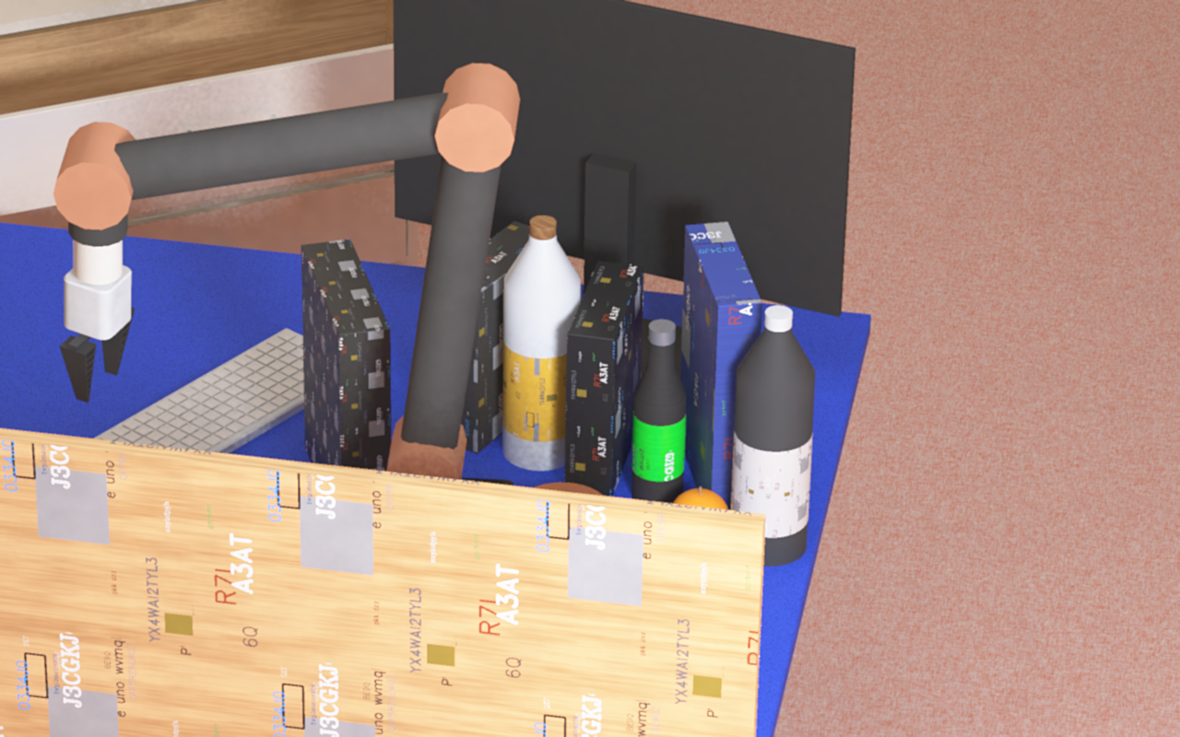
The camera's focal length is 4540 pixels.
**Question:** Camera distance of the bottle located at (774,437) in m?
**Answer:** Close to 5.06m.

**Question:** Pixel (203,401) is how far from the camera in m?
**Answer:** 5.40m or so.

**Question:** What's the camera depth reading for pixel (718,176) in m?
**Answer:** I'd say 5.34m.

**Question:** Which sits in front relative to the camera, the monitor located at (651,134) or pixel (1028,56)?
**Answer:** The monitor located at (651,134) sits closer.

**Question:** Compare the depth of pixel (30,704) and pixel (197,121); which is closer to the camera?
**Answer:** Looks like pixel (30,704).

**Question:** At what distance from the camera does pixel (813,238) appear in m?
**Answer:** About 5.33m from the camera.

